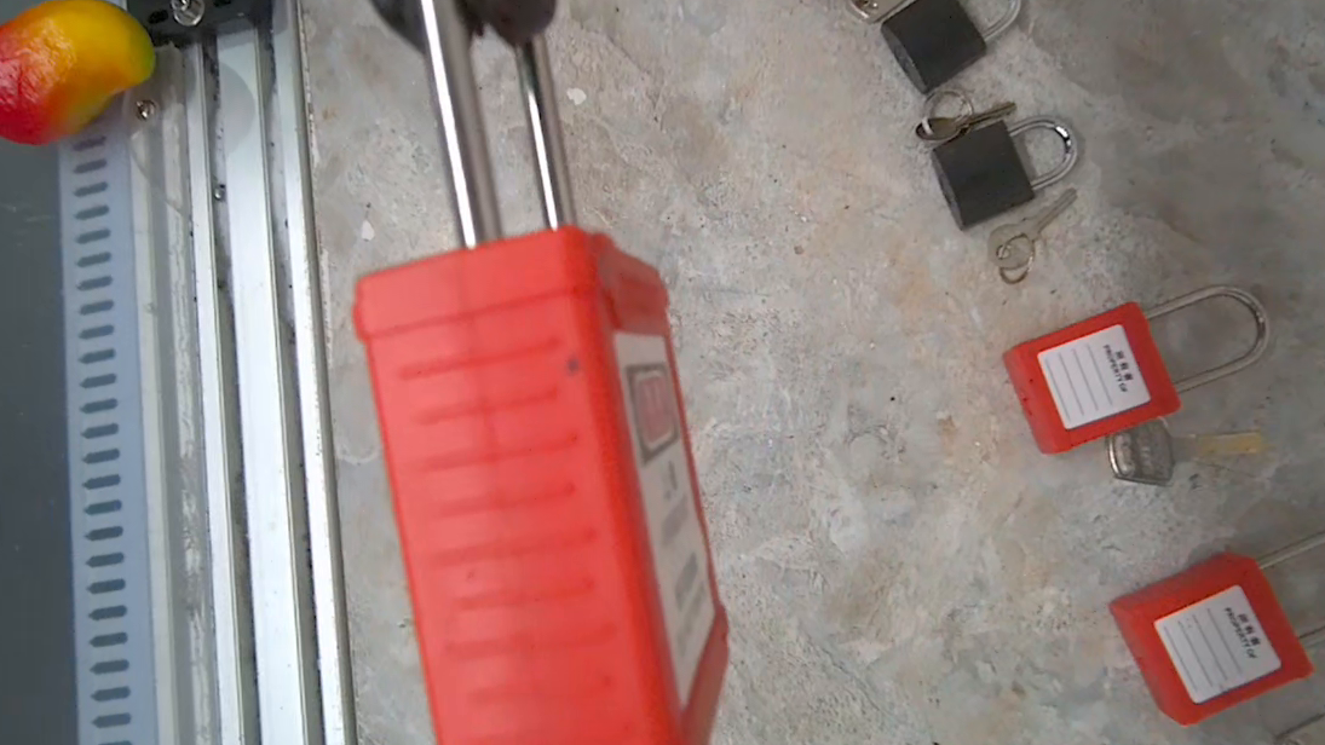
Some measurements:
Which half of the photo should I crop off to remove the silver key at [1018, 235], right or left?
right

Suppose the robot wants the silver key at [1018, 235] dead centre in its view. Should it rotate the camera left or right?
right

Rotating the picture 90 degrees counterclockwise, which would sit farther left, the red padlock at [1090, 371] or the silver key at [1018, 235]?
the silver key

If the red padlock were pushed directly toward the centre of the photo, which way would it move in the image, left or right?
left

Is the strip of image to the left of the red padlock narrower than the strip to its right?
no

